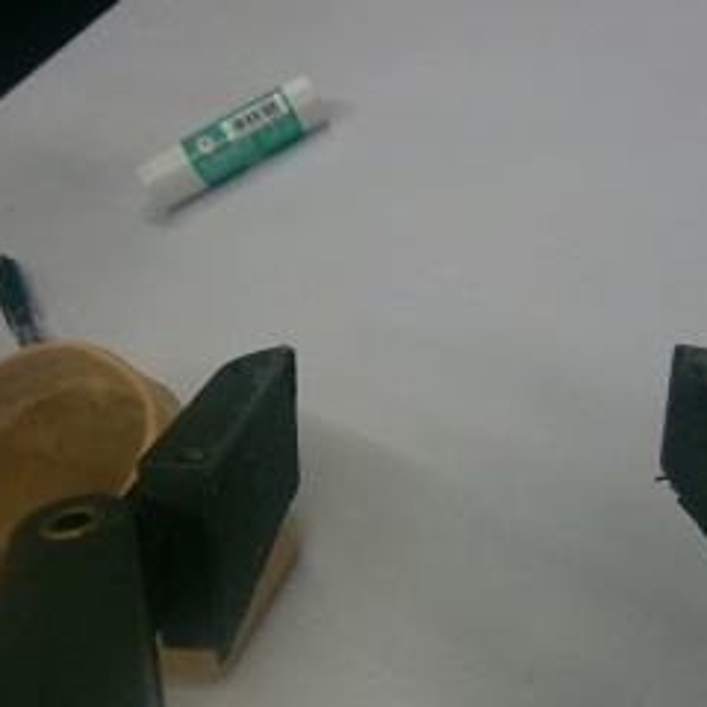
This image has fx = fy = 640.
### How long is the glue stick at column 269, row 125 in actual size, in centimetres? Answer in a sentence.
In real life, the glue stick at column 269, row 125 is about 9.2cm long.

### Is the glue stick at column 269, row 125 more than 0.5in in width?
yes

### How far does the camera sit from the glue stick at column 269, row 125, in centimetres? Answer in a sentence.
Along the camera's viewing axis, the glue stick at column 269, row 125 is 31.1cm out.

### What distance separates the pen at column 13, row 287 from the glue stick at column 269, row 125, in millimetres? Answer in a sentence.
The segment joining the pen at column 13, row 287 and the glue stick at column 269, row 125 has a length of 151mm.

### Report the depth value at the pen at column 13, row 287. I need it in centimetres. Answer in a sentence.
From the viewpoint of this photo, the pen at column 13, row 287 is 31.6cm away.

